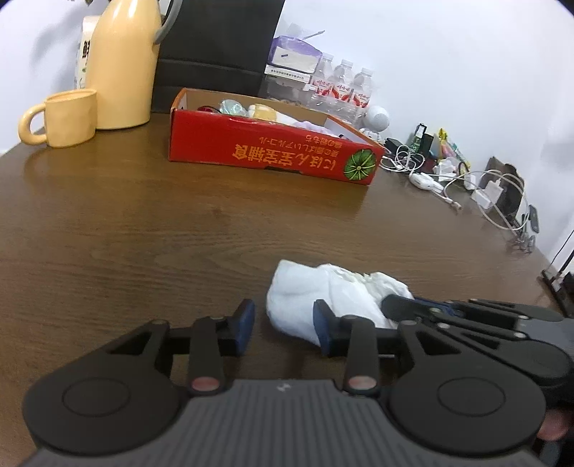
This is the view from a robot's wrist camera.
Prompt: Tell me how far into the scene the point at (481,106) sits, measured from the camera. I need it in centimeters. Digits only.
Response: 76.2

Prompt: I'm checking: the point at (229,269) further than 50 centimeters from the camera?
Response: no

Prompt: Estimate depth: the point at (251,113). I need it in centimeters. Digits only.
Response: 44.4

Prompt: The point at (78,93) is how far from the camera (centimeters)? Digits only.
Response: 29.9

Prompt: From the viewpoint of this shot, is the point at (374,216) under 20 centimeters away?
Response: no

